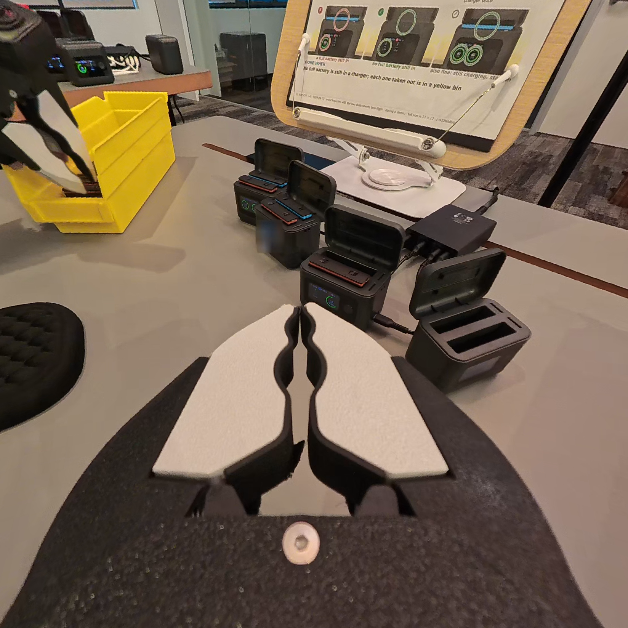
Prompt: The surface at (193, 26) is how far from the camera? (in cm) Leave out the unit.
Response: 346.4

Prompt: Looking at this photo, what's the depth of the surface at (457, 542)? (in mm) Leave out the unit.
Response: 49

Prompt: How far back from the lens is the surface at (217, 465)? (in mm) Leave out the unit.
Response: 62

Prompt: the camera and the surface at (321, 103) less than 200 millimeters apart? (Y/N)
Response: N

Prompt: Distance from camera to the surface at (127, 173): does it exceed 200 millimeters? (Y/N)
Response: Y

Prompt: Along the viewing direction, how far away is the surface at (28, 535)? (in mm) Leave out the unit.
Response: 167

